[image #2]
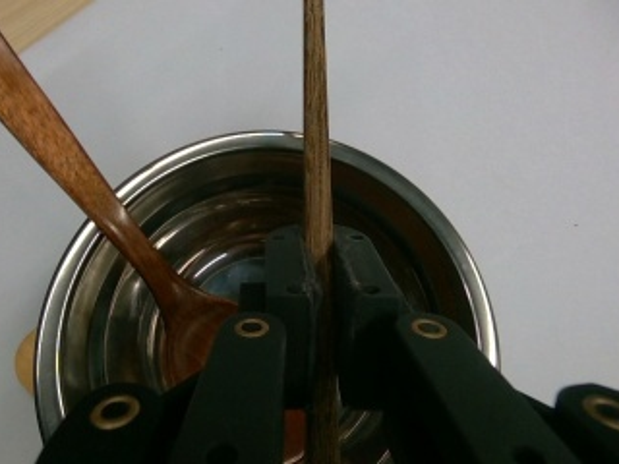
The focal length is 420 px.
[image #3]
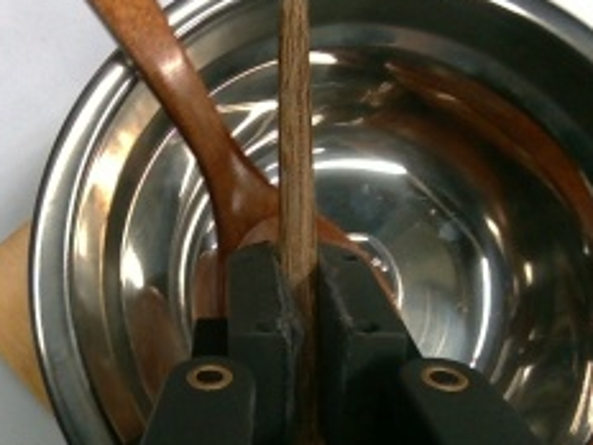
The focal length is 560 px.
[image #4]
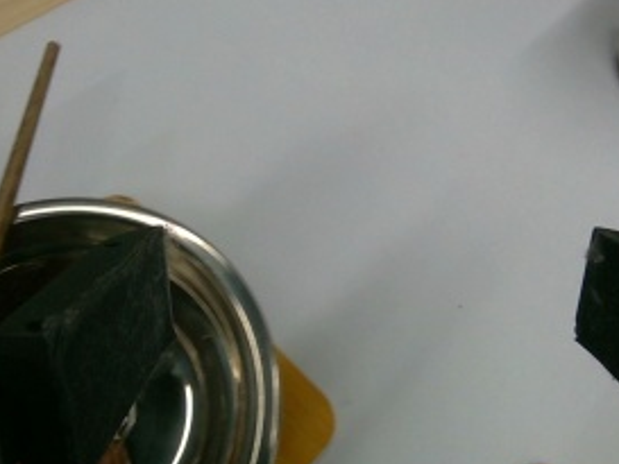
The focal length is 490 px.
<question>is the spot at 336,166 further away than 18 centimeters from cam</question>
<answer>Yes</answer>
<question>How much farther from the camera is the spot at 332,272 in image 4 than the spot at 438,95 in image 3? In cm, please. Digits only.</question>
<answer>7.5</answer>
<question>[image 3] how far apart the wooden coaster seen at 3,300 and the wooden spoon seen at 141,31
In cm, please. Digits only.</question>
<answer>7.7</answer>
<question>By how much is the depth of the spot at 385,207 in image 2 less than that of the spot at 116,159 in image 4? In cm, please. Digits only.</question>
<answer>8.6</answer>
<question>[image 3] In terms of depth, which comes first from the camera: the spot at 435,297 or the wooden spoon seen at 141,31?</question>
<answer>wooden spoon seen at 141,31</answer>
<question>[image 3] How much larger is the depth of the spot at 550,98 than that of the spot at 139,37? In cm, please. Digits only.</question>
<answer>3.1</answer>
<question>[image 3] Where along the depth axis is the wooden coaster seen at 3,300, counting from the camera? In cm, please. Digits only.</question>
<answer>13.2</answer>
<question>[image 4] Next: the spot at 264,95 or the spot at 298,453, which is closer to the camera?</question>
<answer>spot at 298,453</answer>
